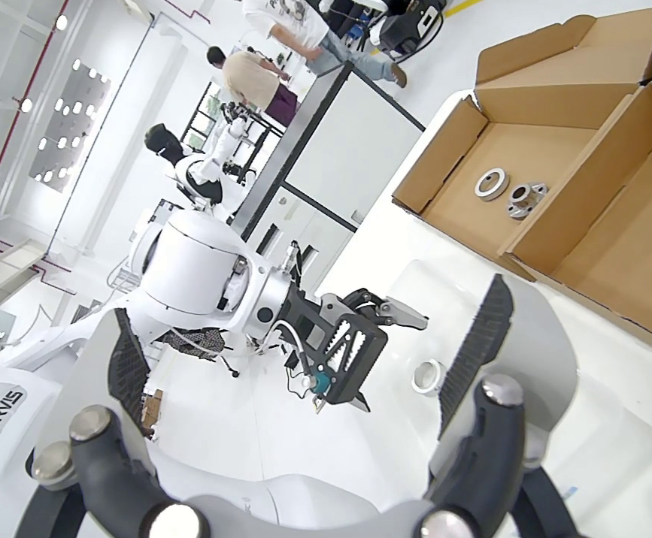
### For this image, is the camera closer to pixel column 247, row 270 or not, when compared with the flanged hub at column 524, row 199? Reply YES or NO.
YES

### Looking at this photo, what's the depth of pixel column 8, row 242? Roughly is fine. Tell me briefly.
Looking through the camera, pixel column 8, row 242 is about 17ft away.

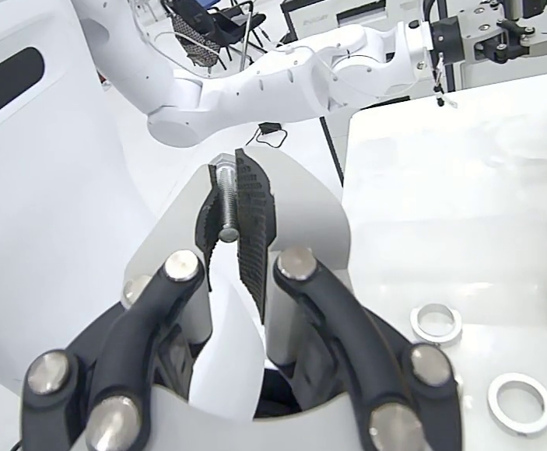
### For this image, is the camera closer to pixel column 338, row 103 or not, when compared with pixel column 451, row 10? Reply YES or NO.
YES

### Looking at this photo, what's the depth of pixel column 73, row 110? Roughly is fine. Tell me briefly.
Looking through the camera, pixel column 73, row 110 is about 1ft away.

